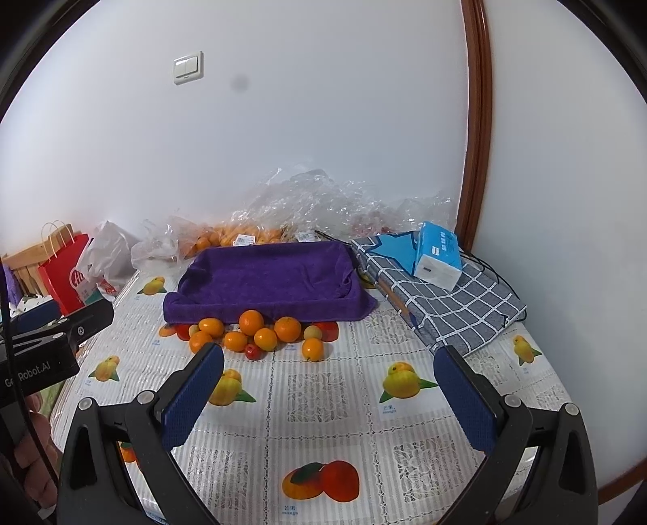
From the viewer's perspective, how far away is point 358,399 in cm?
29.2

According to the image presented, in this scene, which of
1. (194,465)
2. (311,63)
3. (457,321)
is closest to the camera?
(194,465)

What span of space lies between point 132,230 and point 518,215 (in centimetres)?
118.0

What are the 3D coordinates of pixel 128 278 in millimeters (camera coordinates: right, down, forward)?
(-630, 12, 600)

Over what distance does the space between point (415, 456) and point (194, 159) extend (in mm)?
798

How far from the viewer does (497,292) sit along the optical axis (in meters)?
0.414

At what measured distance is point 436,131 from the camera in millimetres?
572

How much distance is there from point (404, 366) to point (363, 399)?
0.083 meters

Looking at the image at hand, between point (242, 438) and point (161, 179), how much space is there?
71.7 centimetres

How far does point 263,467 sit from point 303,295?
305 mm

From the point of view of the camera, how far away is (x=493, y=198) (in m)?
0.573

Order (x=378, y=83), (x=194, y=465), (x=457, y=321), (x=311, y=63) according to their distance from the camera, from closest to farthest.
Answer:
1. (x=194, y=465)
2. (x=457, y=321)
3. (x=311, y=63)
4. (x=378, y=83)

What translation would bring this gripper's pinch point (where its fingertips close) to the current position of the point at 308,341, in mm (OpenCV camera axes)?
(-30, 59, 222)

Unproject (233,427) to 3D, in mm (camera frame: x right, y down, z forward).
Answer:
(-118, 190, 250)

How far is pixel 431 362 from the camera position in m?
0.338

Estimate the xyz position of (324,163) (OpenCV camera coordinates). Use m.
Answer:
(-0.012, -0.296, 0.617)

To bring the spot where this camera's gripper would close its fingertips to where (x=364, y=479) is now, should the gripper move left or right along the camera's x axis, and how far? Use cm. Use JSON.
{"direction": "right", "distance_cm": 3.8}

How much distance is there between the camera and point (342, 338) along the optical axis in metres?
0.382

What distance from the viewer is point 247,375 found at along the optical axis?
0.321 meters

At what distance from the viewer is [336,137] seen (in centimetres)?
58.0

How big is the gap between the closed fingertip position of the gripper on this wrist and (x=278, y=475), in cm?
20.8

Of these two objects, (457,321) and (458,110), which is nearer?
(457,321)

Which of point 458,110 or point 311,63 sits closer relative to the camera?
point 311,63

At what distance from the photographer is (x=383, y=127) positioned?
1.867 feet

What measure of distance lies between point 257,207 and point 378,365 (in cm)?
51.4

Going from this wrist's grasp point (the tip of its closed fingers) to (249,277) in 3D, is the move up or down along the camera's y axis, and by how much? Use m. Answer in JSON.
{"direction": "up", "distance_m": 0.030}

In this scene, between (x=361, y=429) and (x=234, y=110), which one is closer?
(x=361, y=429)
